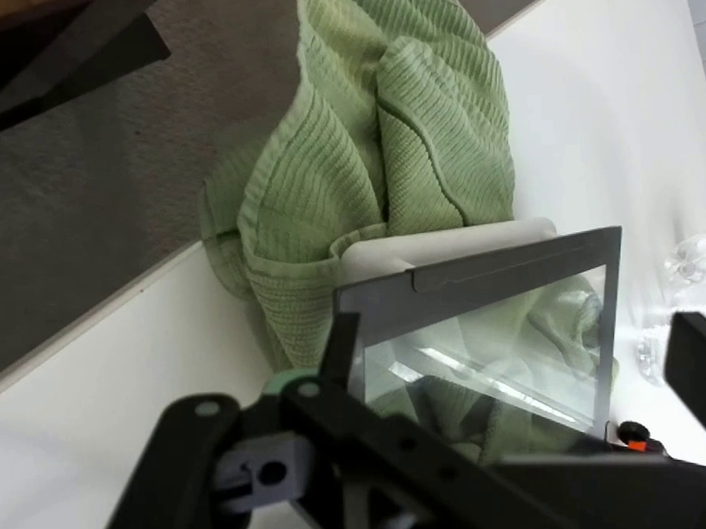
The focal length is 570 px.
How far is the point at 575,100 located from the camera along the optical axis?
50.2cm

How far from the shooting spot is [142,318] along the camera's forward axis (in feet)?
0.710

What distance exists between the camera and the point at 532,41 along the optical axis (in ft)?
1.506

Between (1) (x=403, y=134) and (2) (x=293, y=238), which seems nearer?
(2) (x=293, y=238)

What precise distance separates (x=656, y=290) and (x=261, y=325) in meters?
0.503

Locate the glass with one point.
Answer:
(483, 356)

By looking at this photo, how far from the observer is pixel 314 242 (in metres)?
0.245

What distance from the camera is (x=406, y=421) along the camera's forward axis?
0.098m

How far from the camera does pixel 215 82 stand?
1.068m

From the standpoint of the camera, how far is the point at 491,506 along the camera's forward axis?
7.4 centimetres

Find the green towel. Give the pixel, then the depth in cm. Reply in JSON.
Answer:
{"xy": [443, 131], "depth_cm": 30.3}

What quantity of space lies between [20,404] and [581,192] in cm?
44.6

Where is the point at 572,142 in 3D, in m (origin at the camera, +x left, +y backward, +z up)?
(-0.195, -0.488, 0.109)

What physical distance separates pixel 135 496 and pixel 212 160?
100.6 centimetres

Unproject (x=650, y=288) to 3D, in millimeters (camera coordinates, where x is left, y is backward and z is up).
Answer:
(-319, -580, -25)

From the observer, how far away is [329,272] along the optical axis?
0.731ft

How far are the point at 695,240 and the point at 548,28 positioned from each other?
315mm

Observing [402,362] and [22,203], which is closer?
[402,362]

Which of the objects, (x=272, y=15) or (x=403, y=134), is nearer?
(x=403, y=134)
